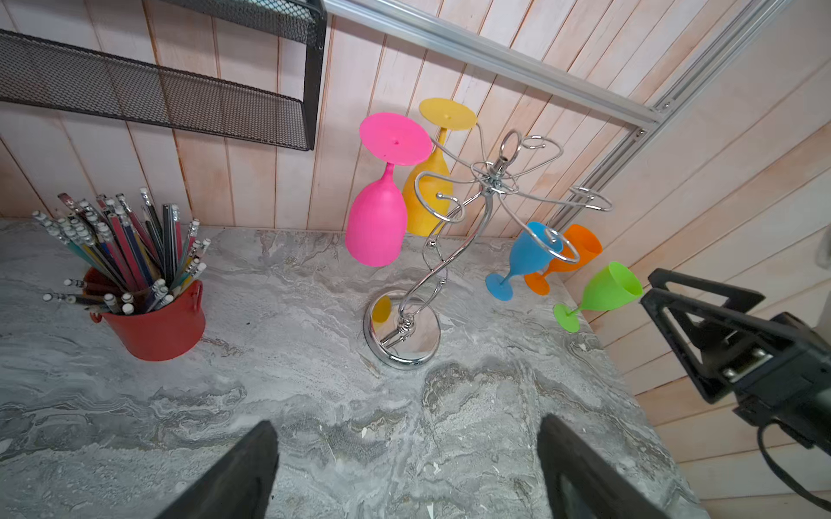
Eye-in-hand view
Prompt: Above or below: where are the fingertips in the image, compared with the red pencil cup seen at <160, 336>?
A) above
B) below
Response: B) below

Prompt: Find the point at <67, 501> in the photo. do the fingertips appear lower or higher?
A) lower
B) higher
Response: B) higher

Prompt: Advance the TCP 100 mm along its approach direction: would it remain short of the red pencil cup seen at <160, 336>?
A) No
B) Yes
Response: B) Yes

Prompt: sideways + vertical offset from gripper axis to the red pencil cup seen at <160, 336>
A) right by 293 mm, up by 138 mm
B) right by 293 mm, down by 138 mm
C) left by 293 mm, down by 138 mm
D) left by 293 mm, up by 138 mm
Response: C) left by 293 mm, down by 138 mm

